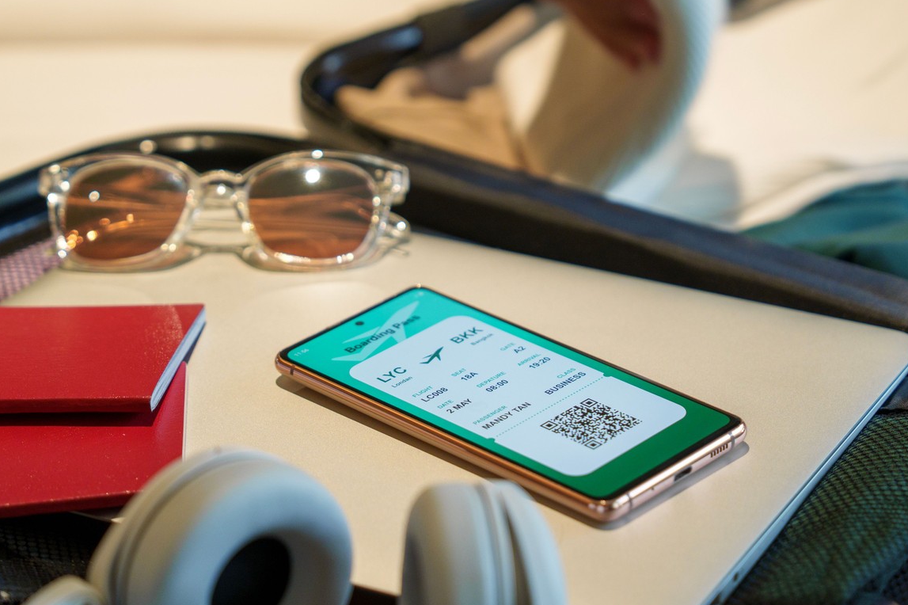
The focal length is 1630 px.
The camera's distance to the clear-framed sunglasses comes out to 685 millimetres.
With the headphone ear cup at column 226, row 572 set to zero depth, the teal folded clothing at column 879, row 516 sits at 71 millimetres.
The camera is separated from the smartphone by 520 millimetres.
